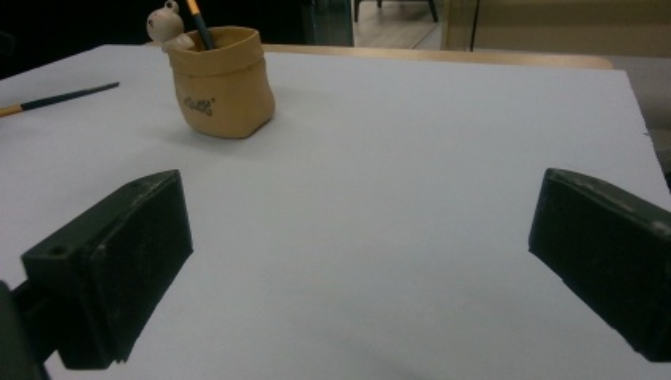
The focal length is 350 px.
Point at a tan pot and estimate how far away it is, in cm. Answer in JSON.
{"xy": [222, 87], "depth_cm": 27.2}
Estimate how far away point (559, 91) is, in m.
0.306
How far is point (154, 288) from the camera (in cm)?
7.3
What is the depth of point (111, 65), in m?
0.532
